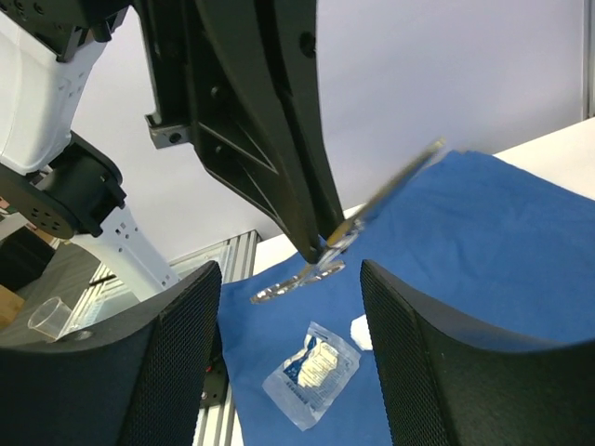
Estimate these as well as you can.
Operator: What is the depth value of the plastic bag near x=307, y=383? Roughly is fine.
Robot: about 51cm
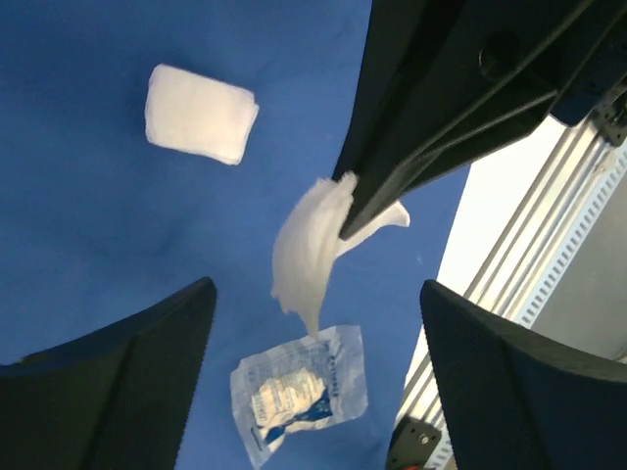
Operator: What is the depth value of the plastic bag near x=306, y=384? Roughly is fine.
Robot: about 35cm
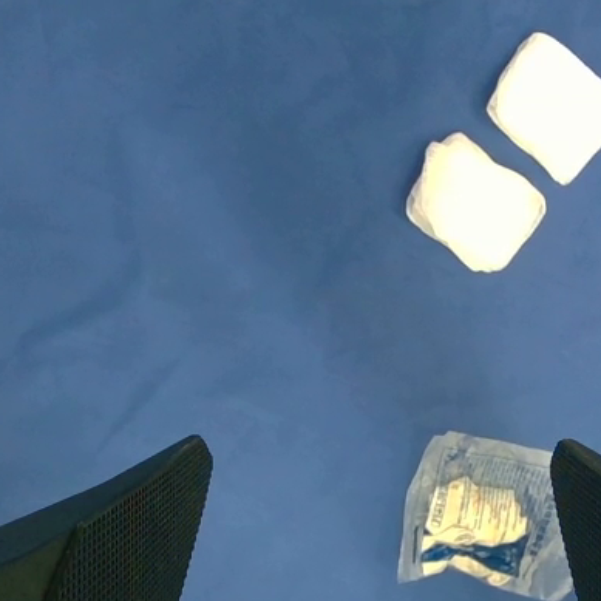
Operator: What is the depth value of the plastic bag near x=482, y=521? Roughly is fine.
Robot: about 39cm
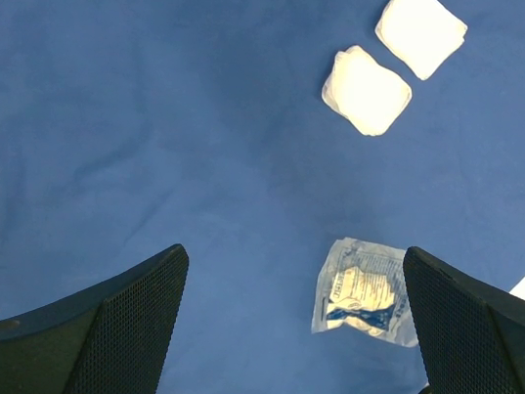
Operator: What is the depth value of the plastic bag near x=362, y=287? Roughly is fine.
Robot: about 39cm
